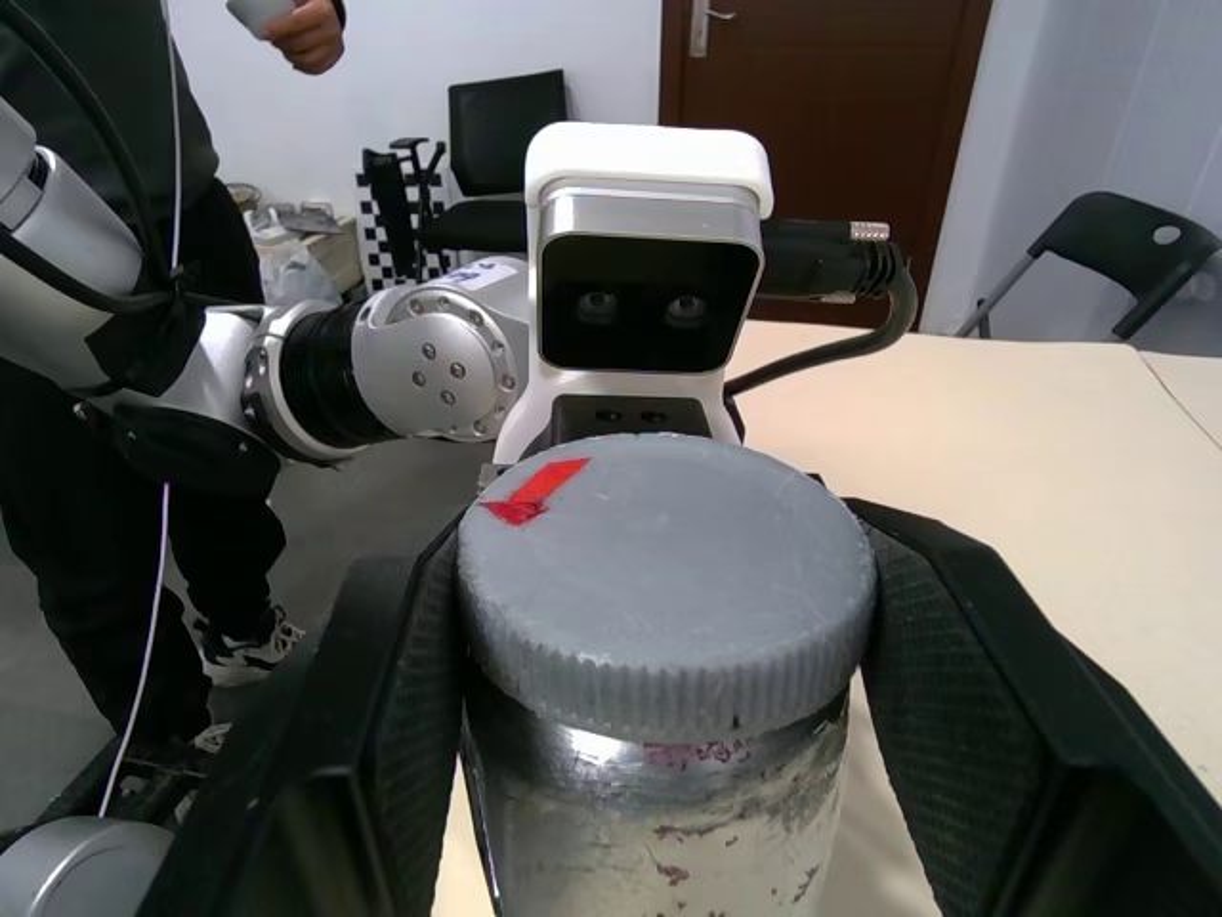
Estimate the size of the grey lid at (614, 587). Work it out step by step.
Actual size ≈ 4.5 cm
Opposite edges: (461, 587), (873, 587)
Apparent size = 873 − 461 = 412 px
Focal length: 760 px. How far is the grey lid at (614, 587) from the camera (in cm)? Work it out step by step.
Distance from the camera = focal length × actual size ÷ apparent size = 760 × 4.5 ÷ 412 = 8.3 cm
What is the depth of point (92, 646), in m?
0.85
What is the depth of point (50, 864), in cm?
30.1
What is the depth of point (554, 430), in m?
0.17
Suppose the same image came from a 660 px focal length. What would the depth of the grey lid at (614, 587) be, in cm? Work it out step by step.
Distance from the camera = focal length × actual size ÷ apparent size = 660 × 4.5 ÷ 412 = 7.2 cm
